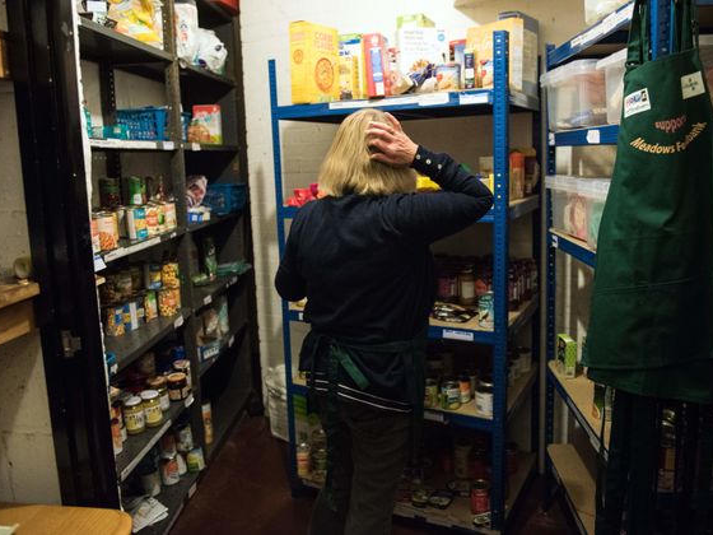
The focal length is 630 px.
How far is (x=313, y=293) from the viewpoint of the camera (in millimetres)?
2202

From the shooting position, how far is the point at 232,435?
3829mm

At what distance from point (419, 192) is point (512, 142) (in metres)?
1.35

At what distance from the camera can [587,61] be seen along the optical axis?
233 centimetres

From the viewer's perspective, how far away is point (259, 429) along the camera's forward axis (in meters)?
3.90

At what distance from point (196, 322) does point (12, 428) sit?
1.78 metres

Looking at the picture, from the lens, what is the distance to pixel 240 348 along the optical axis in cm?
409

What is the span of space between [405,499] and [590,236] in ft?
4.95

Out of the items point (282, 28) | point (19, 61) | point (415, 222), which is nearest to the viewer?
point (19, 61)

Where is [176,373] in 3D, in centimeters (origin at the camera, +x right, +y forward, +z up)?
(-89, 310, -52)

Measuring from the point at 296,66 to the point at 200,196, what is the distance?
3.40 feet

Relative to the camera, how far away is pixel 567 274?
3.23m

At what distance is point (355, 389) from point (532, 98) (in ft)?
5.21

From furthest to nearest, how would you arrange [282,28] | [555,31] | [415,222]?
[282,28] > [555,31] > [415,222]

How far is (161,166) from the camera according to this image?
12.1 ft

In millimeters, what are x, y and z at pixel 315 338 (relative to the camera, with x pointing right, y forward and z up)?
(-149, 2253, -254)

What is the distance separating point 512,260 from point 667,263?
1.59 metres

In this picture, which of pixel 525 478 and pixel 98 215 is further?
pixel 525 478

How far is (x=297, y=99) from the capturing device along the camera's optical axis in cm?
275

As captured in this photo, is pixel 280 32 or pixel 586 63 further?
pixel 280 32

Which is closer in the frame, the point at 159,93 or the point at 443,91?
the point at 443,91

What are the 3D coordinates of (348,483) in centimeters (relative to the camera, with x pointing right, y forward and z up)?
(-3, 236, -82)

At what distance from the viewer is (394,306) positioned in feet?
6.82
